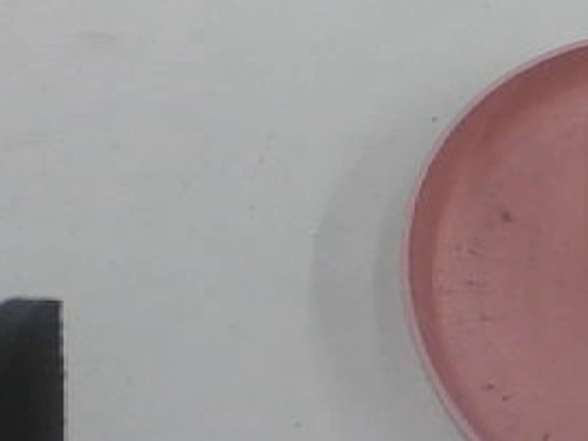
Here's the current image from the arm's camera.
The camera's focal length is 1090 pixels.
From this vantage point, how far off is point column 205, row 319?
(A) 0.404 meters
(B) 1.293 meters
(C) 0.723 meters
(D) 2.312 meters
(A)
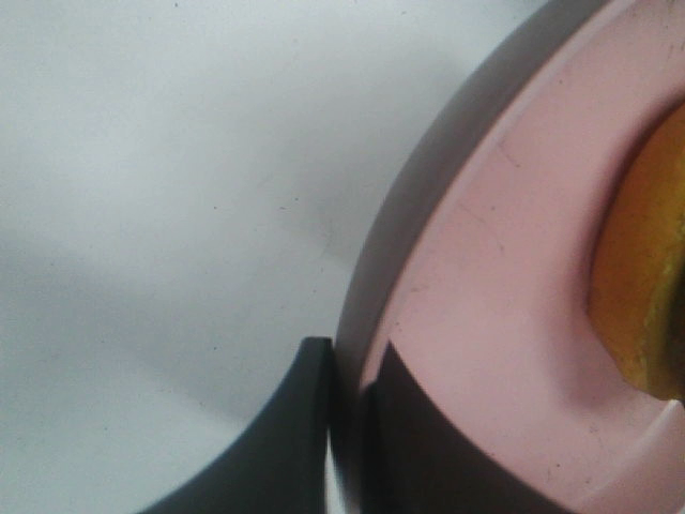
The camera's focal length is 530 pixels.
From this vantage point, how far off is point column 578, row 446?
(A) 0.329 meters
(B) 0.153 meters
(B)
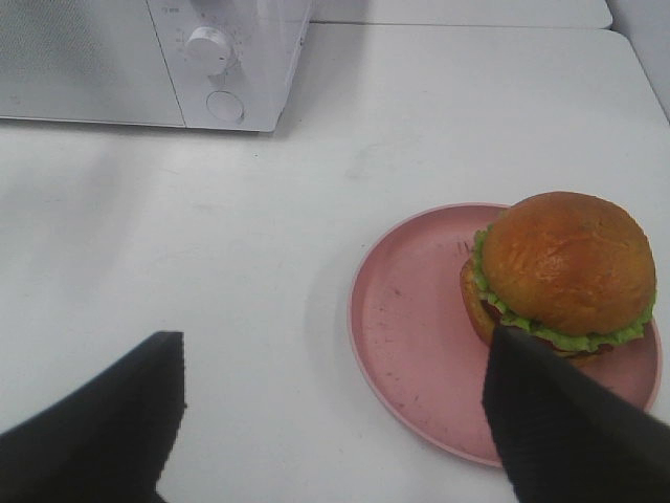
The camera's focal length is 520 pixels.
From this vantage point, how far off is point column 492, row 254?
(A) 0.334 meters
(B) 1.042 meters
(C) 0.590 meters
(A)
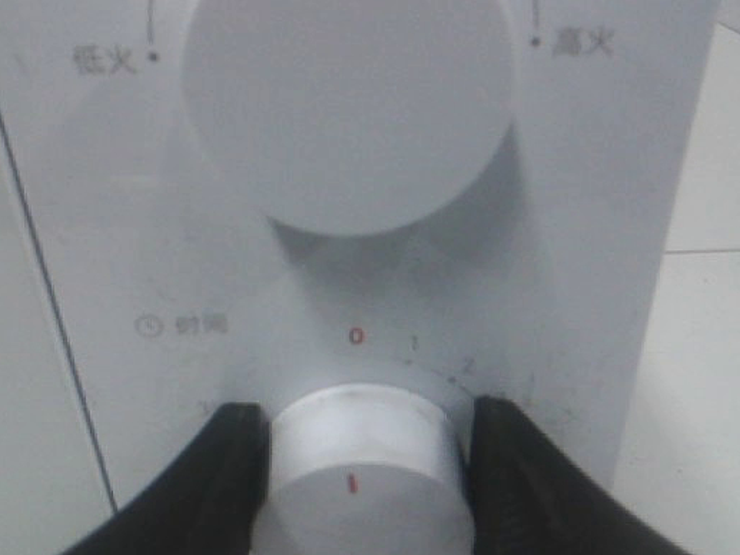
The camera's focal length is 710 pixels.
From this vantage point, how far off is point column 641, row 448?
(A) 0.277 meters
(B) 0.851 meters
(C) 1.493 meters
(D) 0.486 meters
(A)
